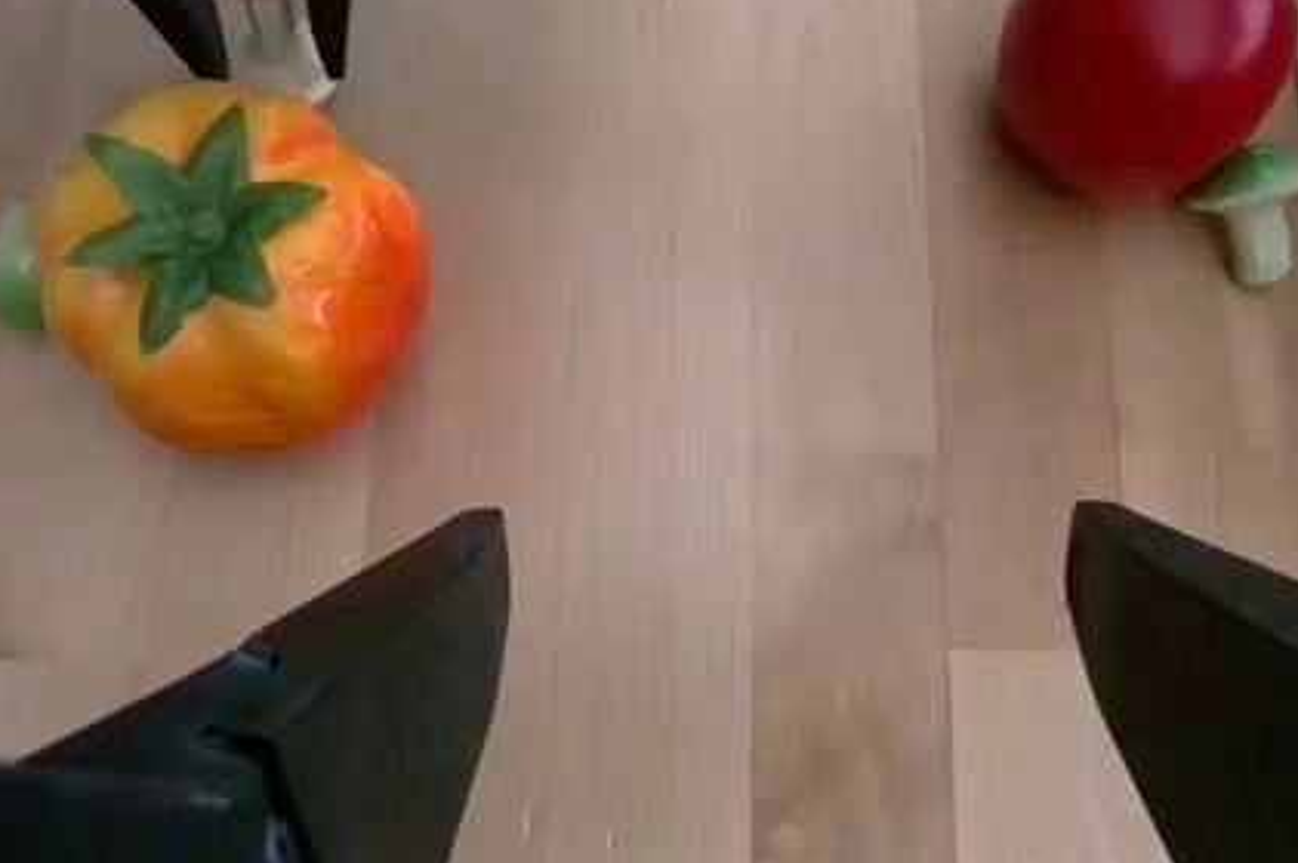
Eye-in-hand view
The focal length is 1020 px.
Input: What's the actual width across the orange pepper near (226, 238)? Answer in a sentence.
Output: The physical width of the orange pepper near (226, 238) comes out to 2.9 inches.
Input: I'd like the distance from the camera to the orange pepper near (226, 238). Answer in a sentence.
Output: The camera's distance to the orange pepper near (226, 238) comes out to 7.6 inches.
